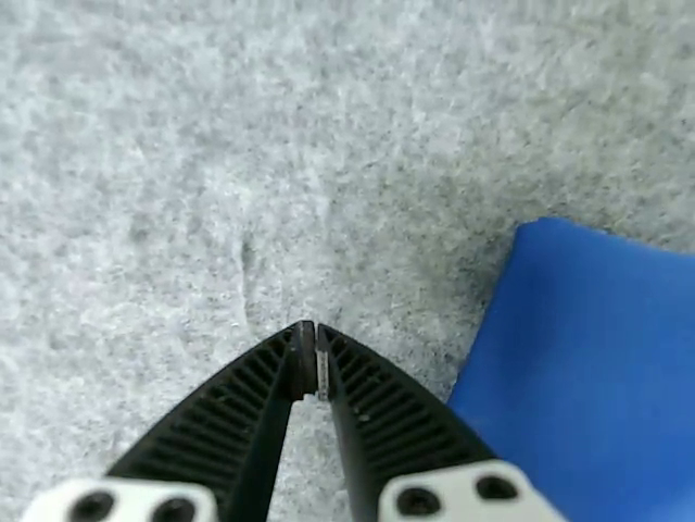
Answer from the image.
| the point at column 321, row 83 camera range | 0.11 meters |
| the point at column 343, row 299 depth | 0.13 meters |
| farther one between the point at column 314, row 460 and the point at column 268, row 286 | the point at column 314, row 460 |
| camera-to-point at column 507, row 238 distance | 0.13 meters |
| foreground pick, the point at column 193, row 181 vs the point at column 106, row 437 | the point at column 193, row 181 |
